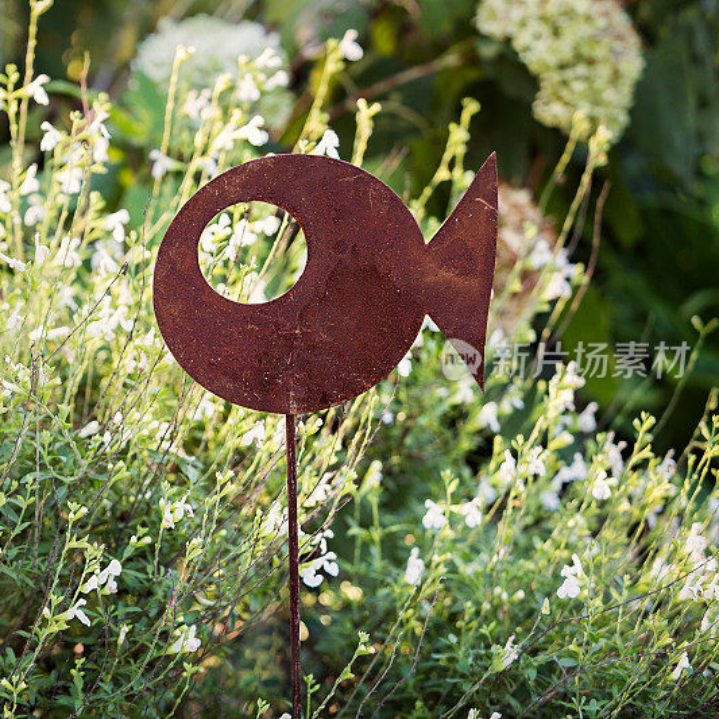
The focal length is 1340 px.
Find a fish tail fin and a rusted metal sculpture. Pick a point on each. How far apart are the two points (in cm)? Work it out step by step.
Fish tail fin: at (464, 270), depth ≈ 83.4 cm
Rusted metal sculpture: at (327, 301), depth ≈ 82.1 cm
Offset in the image plane ≈ 8.9 cm
Depth offset = 83.4 - 82.1 = 1.3 cm
Straight-line distance = √(offset in the image plane² + depth offset²) = √(8.9² + 1.3²) = 9.0 cm
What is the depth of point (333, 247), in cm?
81.8
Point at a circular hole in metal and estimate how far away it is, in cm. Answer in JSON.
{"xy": [252, 252], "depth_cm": 92.9}
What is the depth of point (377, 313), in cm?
82.3
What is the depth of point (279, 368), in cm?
81.7
